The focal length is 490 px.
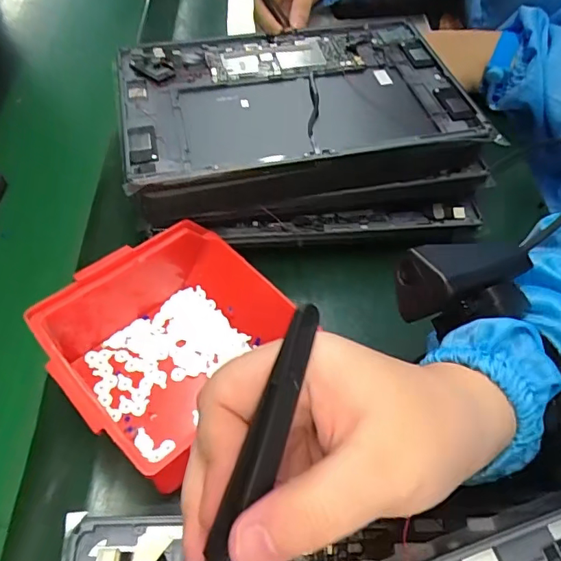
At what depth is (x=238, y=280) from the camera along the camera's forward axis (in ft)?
1.11

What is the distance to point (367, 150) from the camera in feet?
1.08

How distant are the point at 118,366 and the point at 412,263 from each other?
0.665 feet

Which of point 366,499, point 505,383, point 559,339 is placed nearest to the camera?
point 366,499

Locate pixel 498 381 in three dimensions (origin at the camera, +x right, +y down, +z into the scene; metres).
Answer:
(0.085, 0.040, 0.192)

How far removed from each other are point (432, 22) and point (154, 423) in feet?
1.85

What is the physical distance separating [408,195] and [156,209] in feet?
0.59

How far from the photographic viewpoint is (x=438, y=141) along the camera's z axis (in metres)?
0.34

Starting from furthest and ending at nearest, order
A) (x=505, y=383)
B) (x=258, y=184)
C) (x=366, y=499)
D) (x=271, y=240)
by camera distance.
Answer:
(x=271, y=240), (x=258, y=184), (x=505, y=383), (x=366, y=499)

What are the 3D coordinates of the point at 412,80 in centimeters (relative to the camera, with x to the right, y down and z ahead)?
(10.3, -15.5, 38.2)

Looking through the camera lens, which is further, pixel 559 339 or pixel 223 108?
pixel 223 108

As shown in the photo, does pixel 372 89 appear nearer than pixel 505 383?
No

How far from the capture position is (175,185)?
310mm

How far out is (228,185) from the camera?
0.32 metres

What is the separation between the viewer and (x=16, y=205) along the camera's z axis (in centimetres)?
88.8

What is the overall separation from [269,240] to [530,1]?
13.64 inches

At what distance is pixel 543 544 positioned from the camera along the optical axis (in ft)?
0.58

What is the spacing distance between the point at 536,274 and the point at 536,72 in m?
0.29

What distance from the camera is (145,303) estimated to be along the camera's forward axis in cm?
35.1

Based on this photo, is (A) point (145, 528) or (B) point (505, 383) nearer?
(B) point (505, 383)

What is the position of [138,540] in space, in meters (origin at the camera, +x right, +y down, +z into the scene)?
(-0.066, 0.121, 0.228)

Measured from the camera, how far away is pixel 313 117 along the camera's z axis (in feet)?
1.18

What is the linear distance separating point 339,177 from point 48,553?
0.28m
